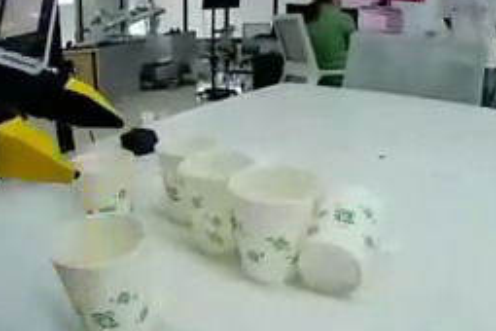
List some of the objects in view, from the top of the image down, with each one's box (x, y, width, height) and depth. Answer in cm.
- gray mesh chair: [274, 14, 68, 70], 232.2 cm
- gray mesh chair: [344, 31, 142, 74], 116.4 cm
- white paper cup: [156, 136, 64, 88], 42.2 cm
- white paper cup: [72, 148, 64, 66], 36.7 cm
- white paper cup: [177, 150, 78, 105], 38.8 cm
- white paper cup: [230, 166, 91, 118], 31.0 cm
- white paper cup: [298, 187, 85, 107], 31.9 cm

